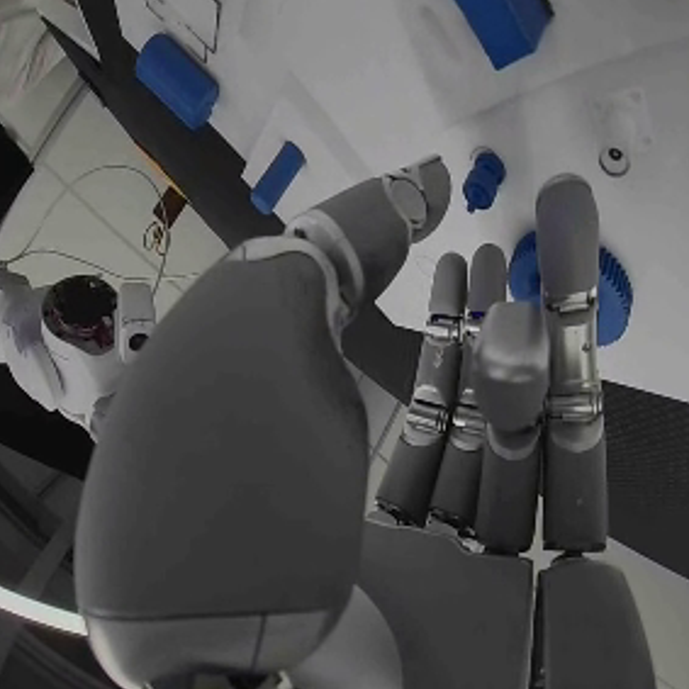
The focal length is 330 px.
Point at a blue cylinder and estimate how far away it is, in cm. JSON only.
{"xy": [269, 191], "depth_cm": 18.0}
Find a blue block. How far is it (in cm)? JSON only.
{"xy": [502, 3], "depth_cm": 5.5}
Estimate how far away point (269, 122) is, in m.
0.184
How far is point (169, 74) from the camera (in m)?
0.179
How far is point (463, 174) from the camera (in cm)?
13.8
